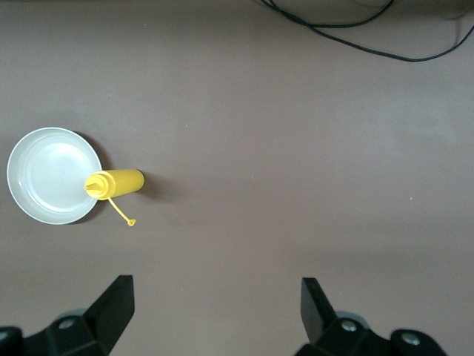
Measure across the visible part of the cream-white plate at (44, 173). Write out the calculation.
Physical span ≈ 19.8 cm
Edge pixels: (45, 222), (60, 128)
Span in the image = √((60 - 45)² + (222 - 128)²) = 95 px
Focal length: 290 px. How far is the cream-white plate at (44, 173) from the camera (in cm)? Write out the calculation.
Distance = focal length · physical span / span in the image = 290 · 19.8 / 95 = 60.4 cm
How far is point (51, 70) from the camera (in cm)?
58.7
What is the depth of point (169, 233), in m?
0.60
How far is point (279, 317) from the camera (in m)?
0.61
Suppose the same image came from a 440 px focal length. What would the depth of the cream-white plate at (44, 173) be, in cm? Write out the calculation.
Distance = focal length · physical span / span in the image = 440 · 19.8 / 95 = 91.7 cm
